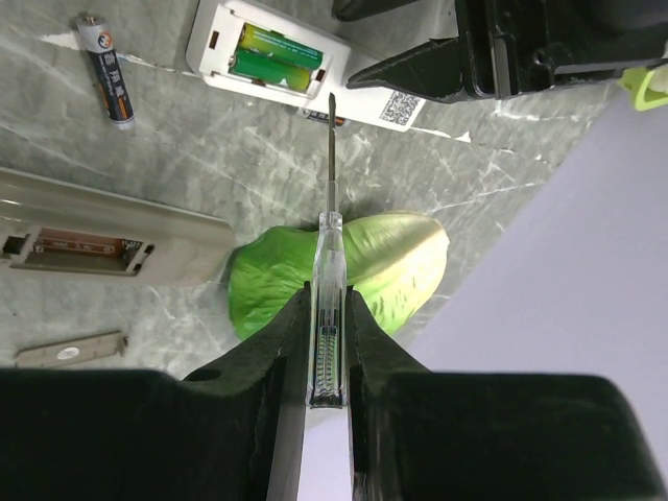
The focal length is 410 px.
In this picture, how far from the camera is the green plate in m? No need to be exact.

Green plate not found.

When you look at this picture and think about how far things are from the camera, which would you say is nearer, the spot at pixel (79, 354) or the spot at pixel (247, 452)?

The spot at pixel (247, 452).

